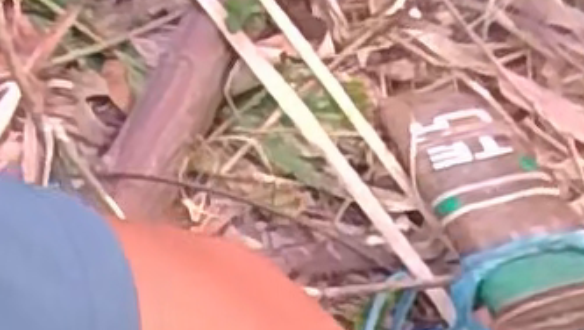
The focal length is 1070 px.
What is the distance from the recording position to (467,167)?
756mm

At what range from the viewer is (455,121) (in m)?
0.79

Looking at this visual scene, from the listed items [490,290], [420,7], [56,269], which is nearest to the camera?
[56,269]

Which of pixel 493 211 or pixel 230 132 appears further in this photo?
pixel 230 132

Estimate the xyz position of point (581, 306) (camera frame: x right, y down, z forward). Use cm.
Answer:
(17.2, 8.4, 64.4)

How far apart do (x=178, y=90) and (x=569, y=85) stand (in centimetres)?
31.2

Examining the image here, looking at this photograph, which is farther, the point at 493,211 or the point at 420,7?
the point at 420,7

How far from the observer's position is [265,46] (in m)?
0.85

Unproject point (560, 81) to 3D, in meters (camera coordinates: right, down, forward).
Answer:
(0.215, -0.067, 0.864)

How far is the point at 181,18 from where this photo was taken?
0.92 meters

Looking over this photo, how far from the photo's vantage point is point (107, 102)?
0.86 meters

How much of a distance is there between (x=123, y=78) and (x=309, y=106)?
0.16 metres

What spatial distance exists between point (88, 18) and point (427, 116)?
32.1 cm

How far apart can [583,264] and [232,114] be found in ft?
0.99

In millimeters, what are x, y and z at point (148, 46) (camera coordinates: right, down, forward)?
(-123, -101, 906)

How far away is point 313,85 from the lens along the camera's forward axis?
0.86 m

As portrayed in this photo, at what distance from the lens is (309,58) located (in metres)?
0.86

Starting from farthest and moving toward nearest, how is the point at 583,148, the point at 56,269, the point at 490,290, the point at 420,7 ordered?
the point at 420,7 → the point at 583,148 → the point at 490,290 → the point at 56,269

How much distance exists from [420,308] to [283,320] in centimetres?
41.4

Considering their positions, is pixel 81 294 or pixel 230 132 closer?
pixel 81 294

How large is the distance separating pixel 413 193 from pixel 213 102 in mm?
170

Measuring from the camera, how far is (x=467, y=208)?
0.71 metres

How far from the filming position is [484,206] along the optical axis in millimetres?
714
